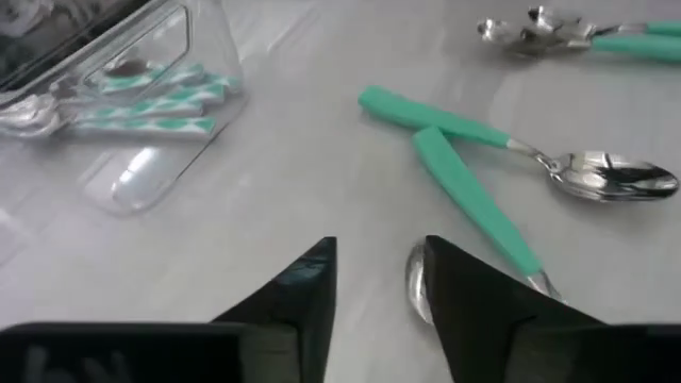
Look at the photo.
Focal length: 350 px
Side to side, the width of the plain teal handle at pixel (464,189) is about 1.7 cm.
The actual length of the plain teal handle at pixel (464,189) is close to 10.8 cm.
